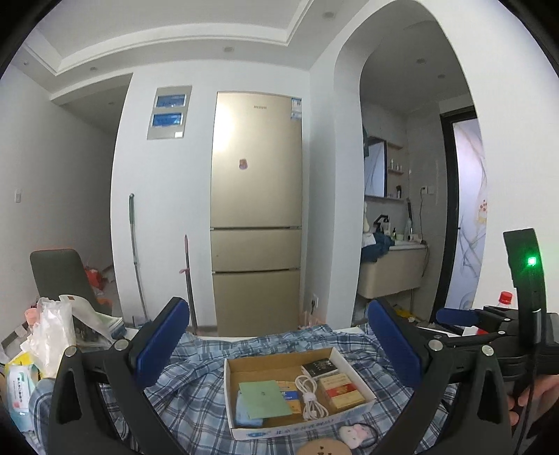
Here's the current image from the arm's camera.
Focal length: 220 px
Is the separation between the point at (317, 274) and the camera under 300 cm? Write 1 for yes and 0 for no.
1
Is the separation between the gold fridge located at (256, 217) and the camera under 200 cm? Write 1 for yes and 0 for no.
1
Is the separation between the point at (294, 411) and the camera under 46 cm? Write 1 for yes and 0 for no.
1
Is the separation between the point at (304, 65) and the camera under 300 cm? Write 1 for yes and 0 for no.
1
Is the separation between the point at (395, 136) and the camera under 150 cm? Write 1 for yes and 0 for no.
0
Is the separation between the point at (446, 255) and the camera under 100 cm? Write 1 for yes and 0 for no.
0
